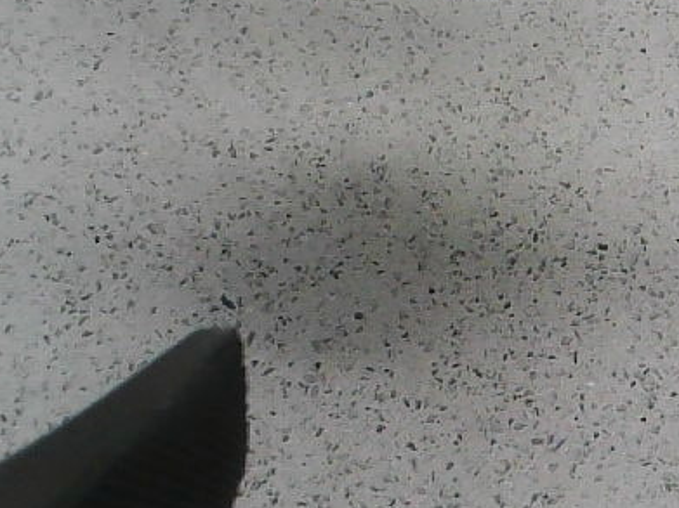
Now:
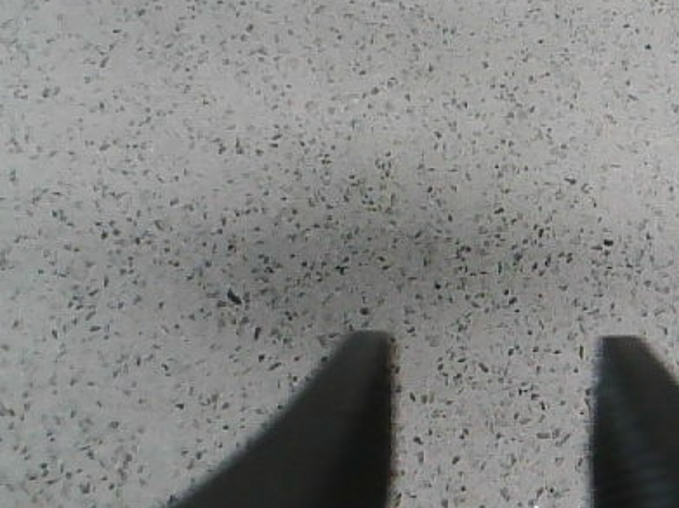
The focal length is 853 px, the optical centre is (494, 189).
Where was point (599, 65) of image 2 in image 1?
[594, 68]
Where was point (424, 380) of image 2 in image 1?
[418, 385]
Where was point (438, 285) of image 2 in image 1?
[432, 289]
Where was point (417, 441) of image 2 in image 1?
[411, 447]
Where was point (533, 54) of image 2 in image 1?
[528, 58]
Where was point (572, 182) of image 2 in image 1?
[566, 186]
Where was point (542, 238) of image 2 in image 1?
[537, 242]
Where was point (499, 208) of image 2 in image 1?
[494, 212]
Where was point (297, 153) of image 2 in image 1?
[291, 157]
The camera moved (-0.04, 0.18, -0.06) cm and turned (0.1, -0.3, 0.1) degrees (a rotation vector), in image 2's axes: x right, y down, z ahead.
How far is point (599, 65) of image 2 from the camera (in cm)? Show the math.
Same point in image 1: (594, 68)
Lens distortion: small
With the camera's turn undone = (594, 68) rotated by (-0.1, 0.3, -0.1) degrees = (598, 69)
Parallax in y = 69 - 65 = 4 px, too small to triangulate
Depth by eye ~ 30.2 cm
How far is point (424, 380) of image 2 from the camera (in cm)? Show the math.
Same point in image 1: (418, 385)
Lens distortion: small
With the camera's turn undone = (418, 385) rotated by (-0.1, 0.3, -0.1) degrees = (423, 387)
Parallax in y = 387 - 380 = 7 px, too small to triangulate
Depth by eye ~ 26.1 cm
